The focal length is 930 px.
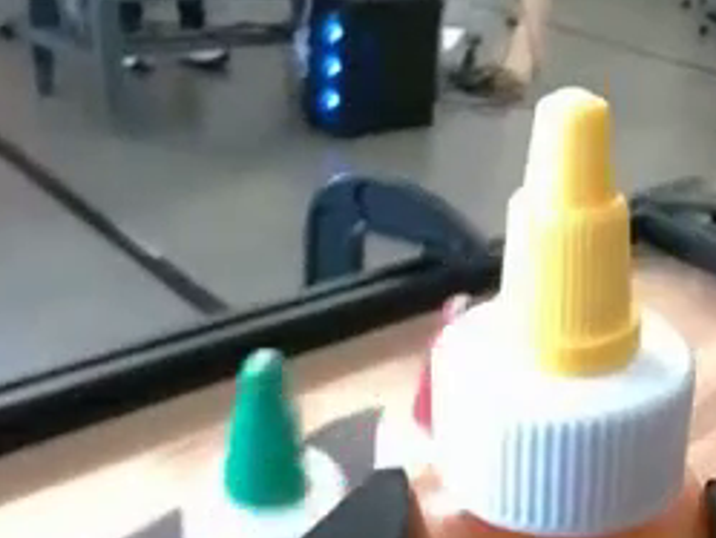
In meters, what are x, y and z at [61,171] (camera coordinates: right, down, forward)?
(-0.875, -0.283, 3.010)

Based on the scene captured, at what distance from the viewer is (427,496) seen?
98 mm

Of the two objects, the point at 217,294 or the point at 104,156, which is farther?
the point at 104,156

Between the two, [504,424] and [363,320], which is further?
[363,320]

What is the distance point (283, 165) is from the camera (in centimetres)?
320.1

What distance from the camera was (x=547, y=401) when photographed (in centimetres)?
8.4

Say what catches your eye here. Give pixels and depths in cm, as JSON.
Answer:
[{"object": "orange food coloring bottle", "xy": [559, 464], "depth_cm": 8.4}]

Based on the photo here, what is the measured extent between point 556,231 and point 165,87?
155.63 inches

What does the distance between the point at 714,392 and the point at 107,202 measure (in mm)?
2587

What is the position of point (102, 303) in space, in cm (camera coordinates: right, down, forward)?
(-58.1, 8.7, 226.8)

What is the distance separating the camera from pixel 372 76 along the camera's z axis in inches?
136.44

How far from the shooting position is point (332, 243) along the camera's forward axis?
48.1 cm

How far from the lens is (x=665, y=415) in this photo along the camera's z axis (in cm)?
8.5

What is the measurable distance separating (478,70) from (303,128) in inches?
37.58

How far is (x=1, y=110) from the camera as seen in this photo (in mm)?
3523

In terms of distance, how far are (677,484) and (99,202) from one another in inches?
111.60

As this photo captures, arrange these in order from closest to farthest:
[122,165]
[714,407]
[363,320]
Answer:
[714,407] < [363,320] < [122,165]

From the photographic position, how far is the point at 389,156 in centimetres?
333.0
